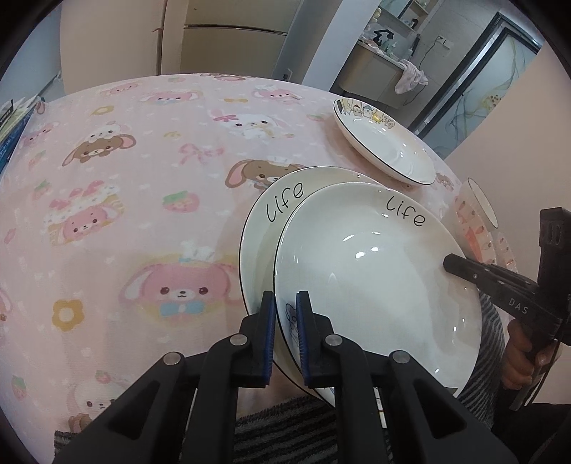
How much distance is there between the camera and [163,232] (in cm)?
14.8

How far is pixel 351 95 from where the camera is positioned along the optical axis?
5.328 ft

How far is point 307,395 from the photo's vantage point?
115 mm

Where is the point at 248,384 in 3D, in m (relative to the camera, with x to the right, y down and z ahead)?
(-0.013, 0.049, 0.063)

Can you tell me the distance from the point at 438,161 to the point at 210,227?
0.556m

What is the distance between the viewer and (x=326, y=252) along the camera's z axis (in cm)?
15.9

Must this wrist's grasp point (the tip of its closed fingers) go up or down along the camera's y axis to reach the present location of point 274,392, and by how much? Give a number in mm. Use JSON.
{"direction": "down", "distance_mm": 65}

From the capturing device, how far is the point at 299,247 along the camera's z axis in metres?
0.146

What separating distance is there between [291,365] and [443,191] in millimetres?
436

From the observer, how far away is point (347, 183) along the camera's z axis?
0.568ft

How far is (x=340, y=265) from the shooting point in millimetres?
161

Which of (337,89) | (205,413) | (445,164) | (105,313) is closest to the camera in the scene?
(205,413)

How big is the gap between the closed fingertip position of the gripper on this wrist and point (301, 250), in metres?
0.035

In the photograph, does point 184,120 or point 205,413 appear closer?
point 205,413

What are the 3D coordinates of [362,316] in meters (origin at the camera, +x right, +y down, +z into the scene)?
(0.057, 0.056, 0.149)

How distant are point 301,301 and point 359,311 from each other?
6.9 cm

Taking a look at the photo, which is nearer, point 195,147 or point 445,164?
point 195,147

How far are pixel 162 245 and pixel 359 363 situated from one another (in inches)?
5.74

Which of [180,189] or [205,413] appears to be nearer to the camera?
[205,413]

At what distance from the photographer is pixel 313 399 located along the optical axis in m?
0.112

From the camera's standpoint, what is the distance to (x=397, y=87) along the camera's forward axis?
1.251 metres

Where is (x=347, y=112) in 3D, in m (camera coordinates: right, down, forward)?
(0.107, -0.219, 0.319)

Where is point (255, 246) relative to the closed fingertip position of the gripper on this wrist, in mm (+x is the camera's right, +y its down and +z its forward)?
(-18, -31, 6)

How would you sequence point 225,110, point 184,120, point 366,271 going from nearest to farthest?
point 366,271, point 184,120, point 225,110

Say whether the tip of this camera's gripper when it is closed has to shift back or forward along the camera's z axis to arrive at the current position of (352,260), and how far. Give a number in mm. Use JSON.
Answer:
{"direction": "forward", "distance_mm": 36}

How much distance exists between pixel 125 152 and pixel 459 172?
33.04 inches

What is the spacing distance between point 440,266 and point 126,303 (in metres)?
0.271
